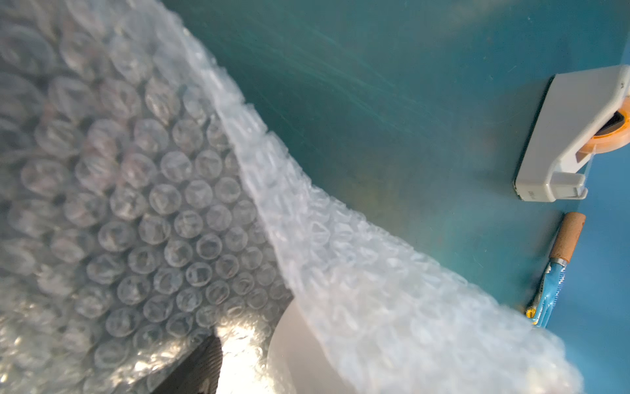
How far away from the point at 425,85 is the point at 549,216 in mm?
320

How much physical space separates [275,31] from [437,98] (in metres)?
0.102

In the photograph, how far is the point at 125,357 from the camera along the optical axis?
81 mm

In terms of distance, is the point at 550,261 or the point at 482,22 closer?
the point at 482,22

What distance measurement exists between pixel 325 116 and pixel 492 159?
16.7 cm

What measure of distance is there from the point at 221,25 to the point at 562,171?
0.941 feet

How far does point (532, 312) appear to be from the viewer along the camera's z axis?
0.318 meters

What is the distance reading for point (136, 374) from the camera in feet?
0.272

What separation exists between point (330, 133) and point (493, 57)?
0.144 metres

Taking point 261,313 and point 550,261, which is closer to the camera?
point 261,313

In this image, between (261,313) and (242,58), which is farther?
(261,313)

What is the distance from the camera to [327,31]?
89 millimetres

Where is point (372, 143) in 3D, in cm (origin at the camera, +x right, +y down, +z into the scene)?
(3.1, -2.9, 11.3)

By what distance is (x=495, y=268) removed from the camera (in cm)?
23.6

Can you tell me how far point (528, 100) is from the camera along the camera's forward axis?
0.636ft

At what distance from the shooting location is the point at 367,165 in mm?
115

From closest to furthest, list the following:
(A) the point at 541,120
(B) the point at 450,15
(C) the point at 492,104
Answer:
(B) the point at 450,15, (C) the point at 492,104, (A) the point at 541,120

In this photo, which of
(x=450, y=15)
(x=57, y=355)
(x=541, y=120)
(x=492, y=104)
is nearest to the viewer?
(x=57, y=355)

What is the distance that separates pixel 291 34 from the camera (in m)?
0.082

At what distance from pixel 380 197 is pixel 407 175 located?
0.078ft

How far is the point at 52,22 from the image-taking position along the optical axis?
0.058 meters

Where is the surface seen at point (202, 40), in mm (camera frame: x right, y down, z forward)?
(-35, -48, 70)

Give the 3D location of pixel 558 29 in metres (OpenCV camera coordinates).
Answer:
(0.218, -0.144, 0.194)
